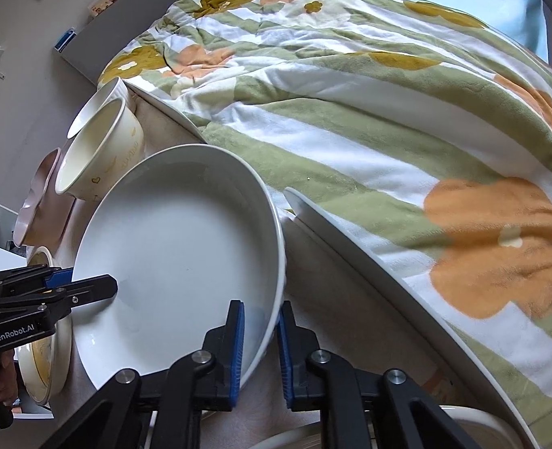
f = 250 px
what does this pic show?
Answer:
It shows a white plate among black robot grippers, with pale dishes on the left and a floral striped fabric on the right.
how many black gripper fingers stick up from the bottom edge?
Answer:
Two black gripper fingers stick up from the bottom edge.
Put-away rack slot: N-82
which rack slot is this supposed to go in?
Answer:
It should go in rack slot N-82.
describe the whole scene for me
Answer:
A large white plate is tilted up in the middle, with black gripper fingers in front of it and another black gripper at the left edge. Several light-coloured bowls or cups sit along the left side. A striped green and white fabric with orange and yellow flower shapes covers much of the right and top.
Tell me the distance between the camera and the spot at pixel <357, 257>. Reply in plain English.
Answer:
I'd say 92 millimetres.
